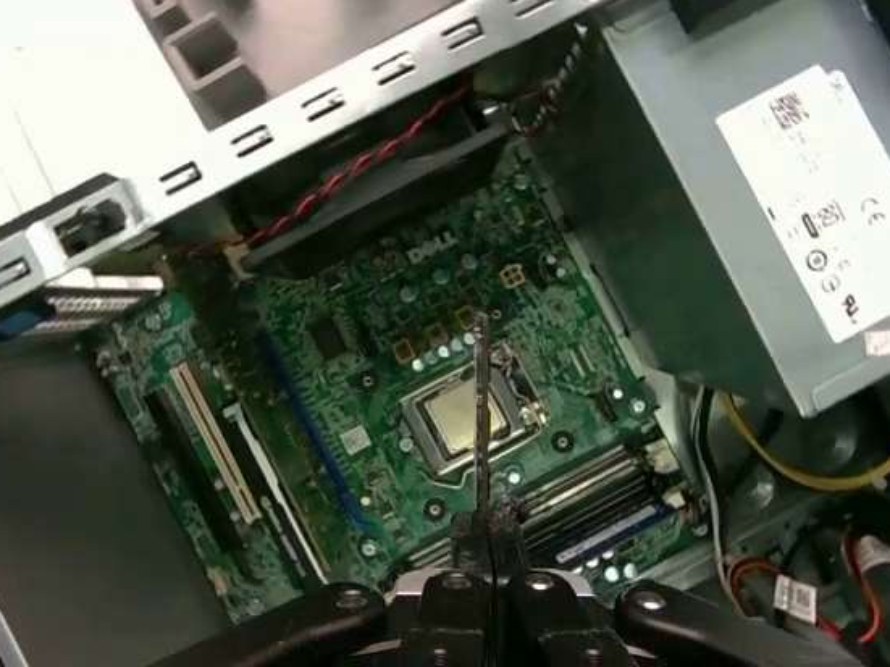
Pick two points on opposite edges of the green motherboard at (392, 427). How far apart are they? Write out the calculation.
Real size ≈ 24.3 cm
Edges: (189, 534), (605, 316)
Apparent size = sqrt((605 - 189)^2 + (534 - 316)^2) = 470 px
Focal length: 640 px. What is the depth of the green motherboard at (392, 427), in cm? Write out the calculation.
Distance from the camera = focal length * real size / apparent size = 640 * 24.3 / 470 = 33.1 cm
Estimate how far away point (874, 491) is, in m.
0.33
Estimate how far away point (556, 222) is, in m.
0.34
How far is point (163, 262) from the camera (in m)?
0.26
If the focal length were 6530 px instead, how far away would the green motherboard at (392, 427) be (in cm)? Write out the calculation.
Distance from the camera = focal length * real size / apparent size = 6530 * 24.3 / 470 = 337.6 cm
